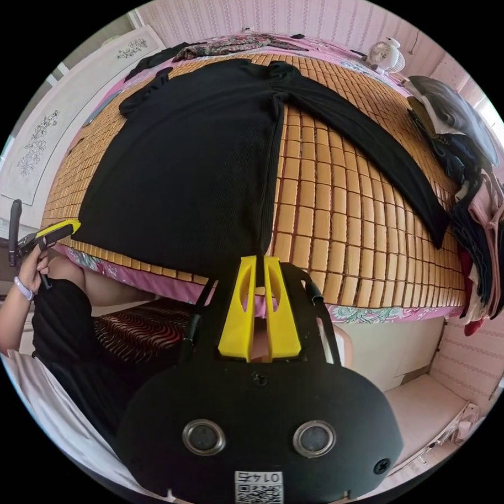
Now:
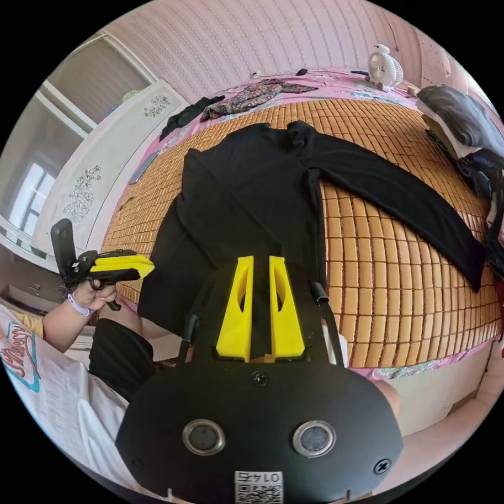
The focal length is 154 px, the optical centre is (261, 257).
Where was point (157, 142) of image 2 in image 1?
[121, 83]
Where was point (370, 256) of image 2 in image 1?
[329, 181]
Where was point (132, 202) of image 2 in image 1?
[81, 143]
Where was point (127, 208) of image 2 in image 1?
[75, 151]
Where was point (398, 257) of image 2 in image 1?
[360, 189]
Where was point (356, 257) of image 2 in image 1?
[313, 178]
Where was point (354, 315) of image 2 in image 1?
[309, 237]
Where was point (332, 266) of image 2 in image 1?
[285, 183]
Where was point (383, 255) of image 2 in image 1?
[344, 183]
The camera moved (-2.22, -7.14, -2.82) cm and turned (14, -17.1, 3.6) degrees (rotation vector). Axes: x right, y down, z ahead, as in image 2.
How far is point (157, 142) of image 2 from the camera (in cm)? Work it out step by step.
Same point in image 1: (121, 83)
Lens distortion: too large to triangulate
Estimated depth ≈ 91.6 cm
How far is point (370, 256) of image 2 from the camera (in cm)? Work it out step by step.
Same point in image 1: (329, 181)
Lens distortion: too large to triangulate
Estimated depth ≈ 20.8 cm
